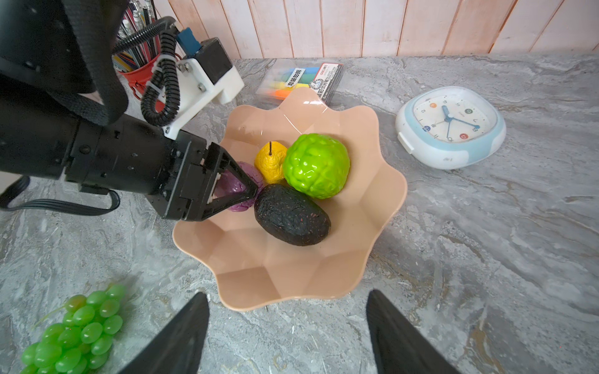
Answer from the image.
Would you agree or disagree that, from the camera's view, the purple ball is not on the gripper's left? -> disagree
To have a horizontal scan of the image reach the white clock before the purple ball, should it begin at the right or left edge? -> right
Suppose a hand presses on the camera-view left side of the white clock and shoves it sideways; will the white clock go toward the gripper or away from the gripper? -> away from the gripper
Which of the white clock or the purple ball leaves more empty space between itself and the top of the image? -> the purple ball
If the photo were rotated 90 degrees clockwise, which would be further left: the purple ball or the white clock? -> the purple ball
